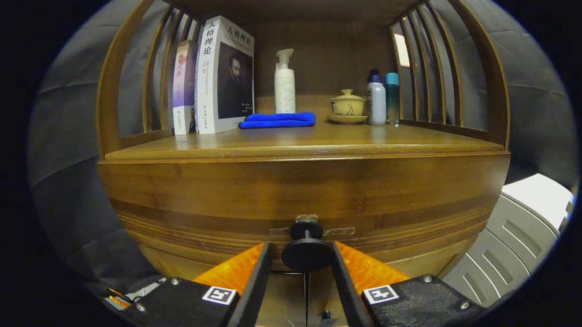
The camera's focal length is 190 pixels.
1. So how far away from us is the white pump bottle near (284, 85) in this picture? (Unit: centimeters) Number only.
35.9
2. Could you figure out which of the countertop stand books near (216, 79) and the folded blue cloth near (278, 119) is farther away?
folded blue cloth
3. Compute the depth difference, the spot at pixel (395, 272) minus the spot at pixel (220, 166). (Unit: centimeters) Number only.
-7.3
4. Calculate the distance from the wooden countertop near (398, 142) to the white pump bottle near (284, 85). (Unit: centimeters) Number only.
28.8
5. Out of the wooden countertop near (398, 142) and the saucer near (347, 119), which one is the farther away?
saucer
